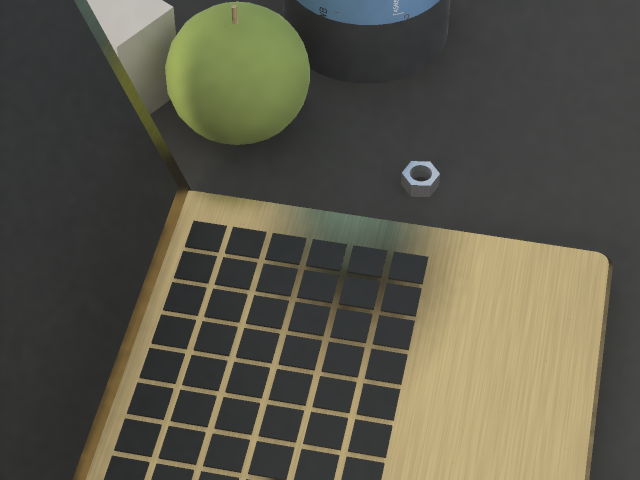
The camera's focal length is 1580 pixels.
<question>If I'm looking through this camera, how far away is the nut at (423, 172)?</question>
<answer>around 77.3cm</answer>
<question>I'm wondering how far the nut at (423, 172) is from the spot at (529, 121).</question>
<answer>around 6.8cm</answer>
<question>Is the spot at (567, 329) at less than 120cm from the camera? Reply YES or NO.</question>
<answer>YES</answer>
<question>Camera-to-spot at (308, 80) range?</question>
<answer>around 77.4cm</answer>
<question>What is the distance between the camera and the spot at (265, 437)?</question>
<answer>around 66.1cm</answer>
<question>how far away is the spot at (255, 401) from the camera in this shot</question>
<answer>around 67.3cm</answer>
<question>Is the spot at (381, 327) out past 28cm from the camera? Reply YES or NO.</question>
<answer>YES</answer>
